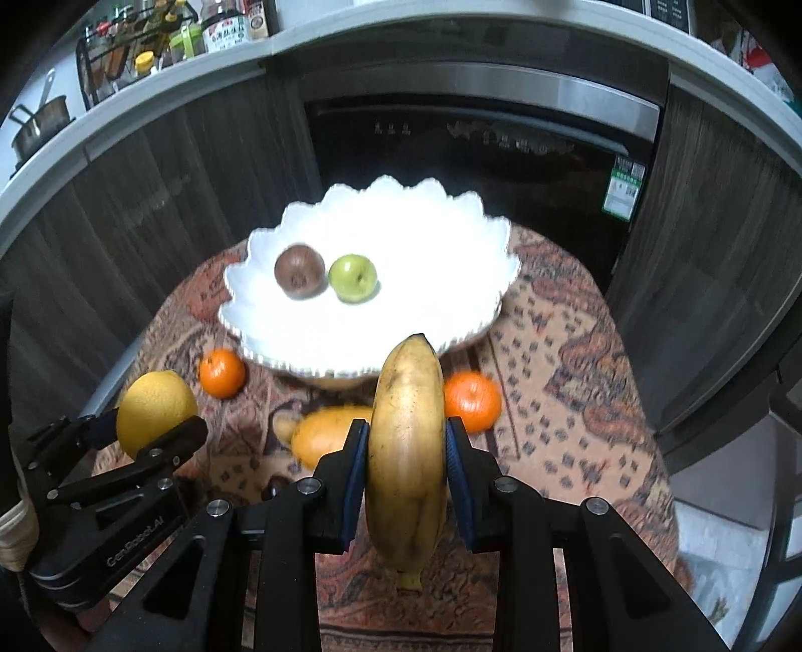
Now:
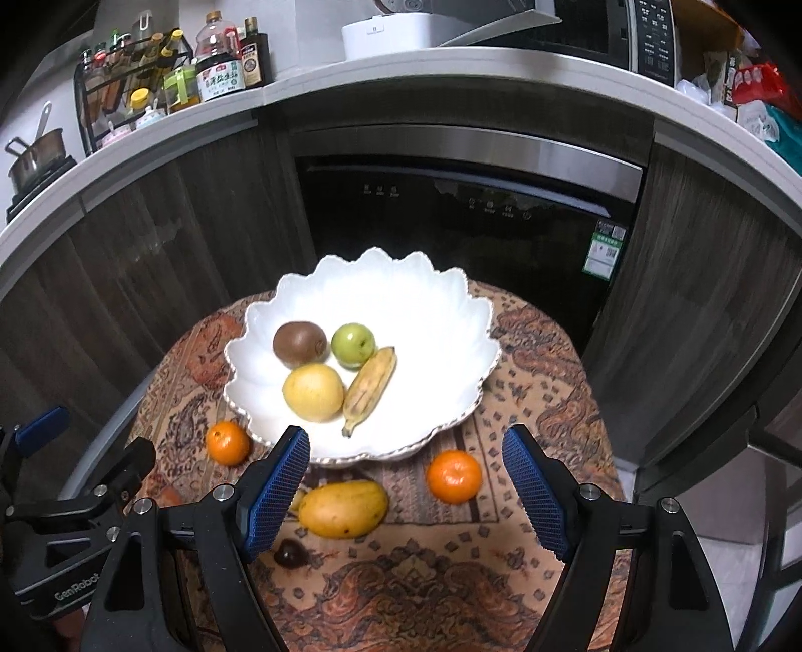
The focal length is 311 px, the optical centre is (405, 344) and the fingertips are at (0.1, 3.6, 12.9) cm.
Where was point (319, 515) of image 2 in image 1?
[313, 443]
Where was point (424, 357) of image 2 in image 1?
[440, 279]
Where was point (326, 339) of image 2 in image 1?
[325, 269]
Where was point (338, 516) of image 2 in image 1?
[334, 443]
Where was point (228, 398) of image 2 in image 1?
[224, 320]
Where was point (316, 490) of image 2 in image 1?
[312, 416]
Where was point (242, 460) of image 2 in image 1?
[237, 391]
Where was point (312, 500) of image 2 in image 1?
[307, 427]
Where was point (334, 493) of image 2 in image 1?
[332, 418]
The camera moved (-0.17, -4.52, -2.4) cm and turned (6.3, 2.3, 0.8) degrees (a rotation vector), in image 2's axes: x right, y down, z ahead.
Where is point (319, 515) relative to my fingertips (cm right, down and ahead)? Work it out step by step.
In image 1: (313, 443)
Lens distortion: too large to triangulate
Depth ~ 21.3 cm
Right of the camera ~ -6.8 cm
Down from the camera ~ 13.5 cm
Offset = (right, down, depth) - fingertips = (-6.8, 13.5, 21.3) - (0.1, 3.6, 12.9) = (-6.9, 9.9, 8.4) cm
Would closing now pinch that exact spot? no
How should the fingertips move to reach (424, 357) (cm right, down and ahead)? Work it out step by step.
In image 1: (440, 279)
Lens distortion: small
Without the rotation = (440, 279) rotated by (-6.3, -2.3, -0.8) degrees = (426, 314)
Parallax in y = 314 - 357 = -43 px
Pixels from centre = 314 - 344 = -30 px
Depth = (focal length * move down - pixels from centre * move ahead) / parallax = (311 * (-4.52) - (-30) * (-2.4)) / (-43) = (-1405.72 - 72) / (-43) = -1477.72 / (-43) = 34.4 cm
Right of the camera = (x - centre x) * depth / focal length = (424 - 405) * 34.4 / 311 = 2.1 cm
Down from the camera = (y - centre y) * depth / focal length = (357 - 344) * 34.4 / 311 = 1.4 cm
Offset = (right, down, depth) - fingertips = (2.1, 1.4, 34.4) - (0.1, 3.6, 12.9) = (2.0, -2.2, 21.5) cm
Would closing now pinch that exact spot? no
